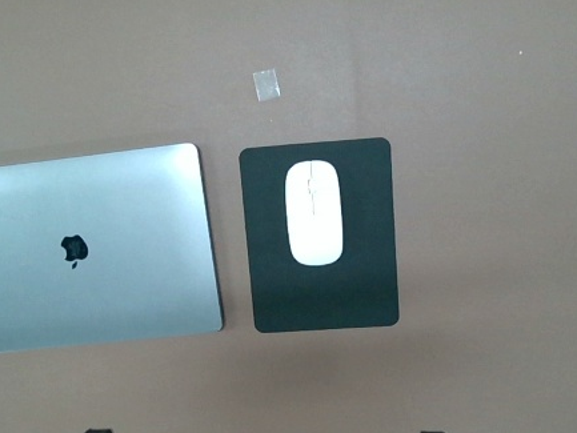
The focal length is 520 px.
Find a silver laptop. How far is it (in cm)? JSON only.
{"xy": [84, 249], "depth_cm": 57.5}
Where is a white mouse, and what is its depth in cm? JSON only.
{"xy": [312, 188], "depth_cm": 56.1}
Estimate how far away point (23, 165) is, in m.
0.566
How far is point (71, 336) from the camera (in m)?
0.594
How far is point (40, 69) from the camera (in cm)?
55.8
